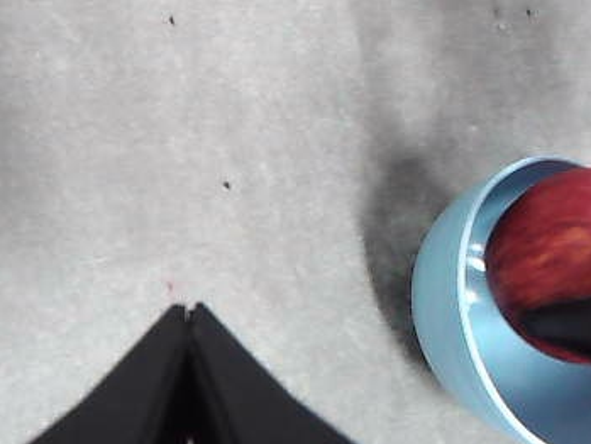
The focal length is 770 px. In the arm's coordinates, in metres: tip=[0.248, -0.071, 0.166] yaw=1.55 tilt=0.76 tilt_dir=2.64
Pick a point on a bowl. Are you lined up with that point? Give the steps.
Bowl: at (463, 327)
Spot straight below the gripper: (5, 389)
Error right in the picture ≈ 0.164 m
Error up in the picture ≈ 0.022 m
Picture right, in the arm's axes = (cos(yaw), sin(yaw)) = (cos(1.55), sin(1.55)) = (0.021, 1.000)
Picture up, in the arm's axes = (-sin(yaw), cos(yaw)) = (-1.000, 0.021)
Move = error right × picture right + error up × picture up = 0.164 × (0.021, 1.000) + 0.022 × (-1.000, 0.021) = (-0.019, 0.164) m
New position = tip + move = (0.248, -0.071) + (-0.019, 0.164) = (0.229, 0.093) m
Distance to move = √((-0.019)² + 0.164²) = 0.165 m
Lined up (within 0.02 m)? 0.165 ≥ 0.02, so no
